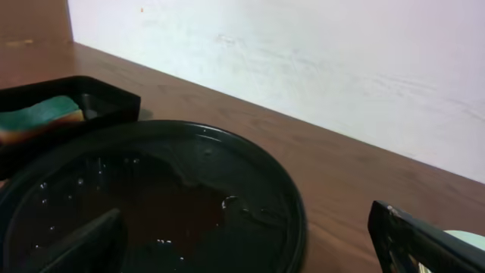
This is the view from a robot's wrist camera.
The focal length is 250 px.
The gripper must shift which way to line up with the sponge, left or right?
Relative to my fingers, the sponge is on my left.
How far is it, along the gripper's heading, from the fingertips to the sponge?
Looking down the gripper's axis, the fingertips are behind the sponge by 27.3 cm.
